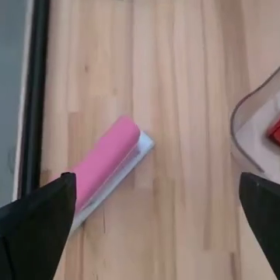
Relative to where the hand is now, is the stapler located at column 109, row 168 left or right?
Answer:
left
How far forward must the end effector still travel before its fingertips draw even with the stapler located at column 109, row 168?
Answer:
128mm
